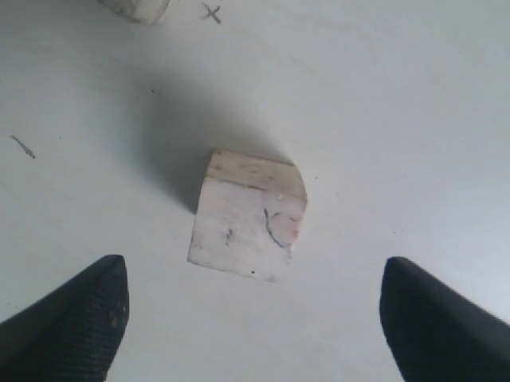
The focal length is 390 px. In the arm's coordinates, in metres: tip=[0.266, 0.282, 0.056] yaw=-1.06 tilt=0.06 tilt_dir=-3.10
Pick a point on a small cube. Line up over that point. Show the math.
Small cube: at (252, 203)
Spot straight below the gripper: (254, 222)
Gap right in the picture ≈ -0.001 m
Gap up in the picture ≈ 0.009 m
Picture right, in the arm's axes = (cos(yaw), sin(yaw)) = (cos(-1.06), sin(-1.06)) = (0.489, -0.872)
Picture up, in the arm's axes = (-sin(yaw), cos(yaw)) = (0.872, 0.489)
Move = gap right × picture right + gap up × picture up = -0.001 × (0.489, -0.872) + 0.009 × (0.872, 0.489) = (0.007, 0.005) m
New position = tip + move = (0.266, 0.282) + (0.007, 0.005) = (0.273, 0.287) m
Distance to move = √(0.007² + 0.005²) = 0.009 m
Lined up to begin with (within 0.02 m)? 0.009 < 0.02, so yes
